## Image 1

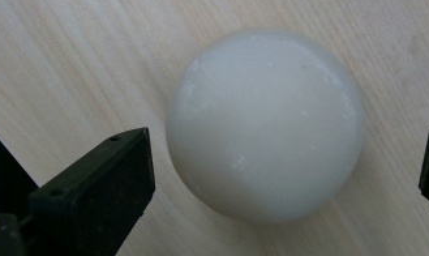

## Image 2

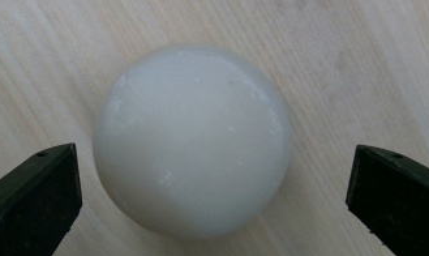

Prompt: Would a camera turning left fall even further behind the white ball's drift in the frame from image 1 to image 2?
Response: no

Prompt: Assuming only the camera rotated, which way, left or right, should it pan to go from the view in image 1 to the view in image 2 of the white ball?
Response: right

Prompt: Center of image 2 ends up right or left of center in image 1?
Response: right

